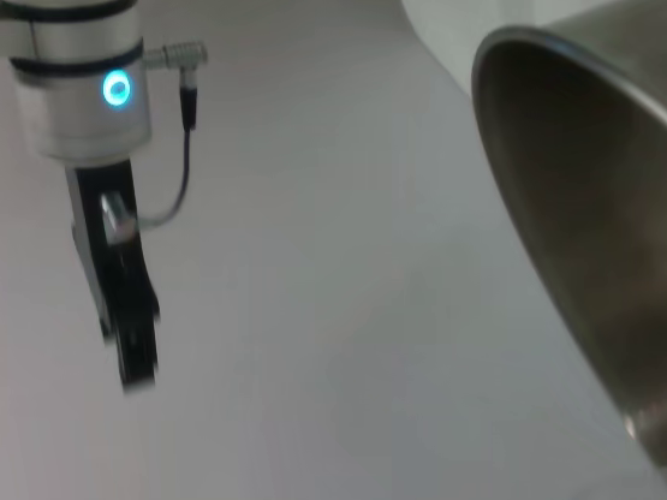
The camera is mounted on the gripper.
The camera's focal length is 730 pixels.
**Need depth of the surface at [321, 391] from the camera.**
~358 mm.

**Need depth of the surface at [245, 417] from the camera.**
~354 mm.

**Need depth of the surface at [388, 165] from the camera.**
~402 mm.

